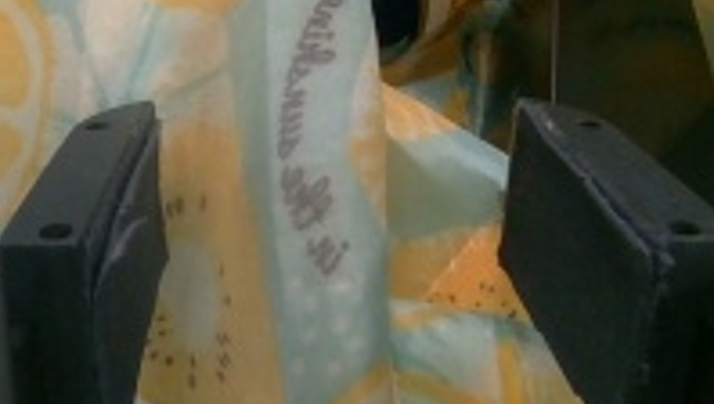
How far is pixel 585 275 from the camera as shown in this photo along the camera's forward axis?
8.7 centimetres

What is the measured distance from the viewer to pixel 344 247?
3.92 inches

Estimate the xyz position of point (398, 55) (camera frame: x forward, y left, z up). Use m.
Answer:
(0.253, -0.013, 0.047)

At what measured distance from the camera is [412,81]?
0.861ft

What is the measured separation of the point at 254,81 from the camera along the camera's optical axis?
0.088 metres

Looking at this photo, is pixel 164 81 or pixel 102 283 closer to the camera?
pixel 102 283

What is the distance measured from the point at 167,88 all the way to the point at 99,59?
17 millimetres

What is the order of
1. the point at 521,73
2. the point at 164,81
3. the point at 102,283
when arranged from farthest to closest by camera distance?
the point at 521,73
the point at 164,81
the point at 102,283

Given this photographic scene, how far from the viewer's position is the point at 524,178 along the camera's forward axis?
0.101 metres

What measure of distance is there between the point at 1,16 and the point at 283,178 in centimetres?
6.3

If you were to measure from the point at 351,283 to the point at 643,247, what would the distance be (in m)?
0.039

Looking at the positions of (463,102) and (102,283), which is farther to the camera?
(463,102)

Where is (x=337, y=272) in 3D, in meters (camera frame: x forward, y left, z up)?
(0.104, 0.003, -0.009)

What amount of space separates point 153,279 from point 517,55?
0.638 feet

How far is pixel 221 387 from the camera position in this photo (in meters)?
0.114

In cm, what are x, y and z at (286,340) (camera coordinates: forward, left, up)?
(10.4, 0.9, -1.8)

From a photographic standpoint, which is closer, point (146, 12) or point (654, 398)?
point (654, 398)

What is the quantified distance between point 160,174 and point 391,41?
0.159 metres

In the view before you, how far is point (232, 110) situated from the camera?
91 mm

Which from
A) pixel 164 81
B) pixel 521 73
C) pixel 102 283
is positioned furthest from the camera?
pixel 521 73

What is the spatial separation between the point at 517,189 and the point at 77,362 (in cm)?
5.9

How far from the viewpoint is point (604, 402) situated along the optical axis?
0.085 m

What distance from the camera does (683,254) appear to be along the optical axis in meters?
0.075
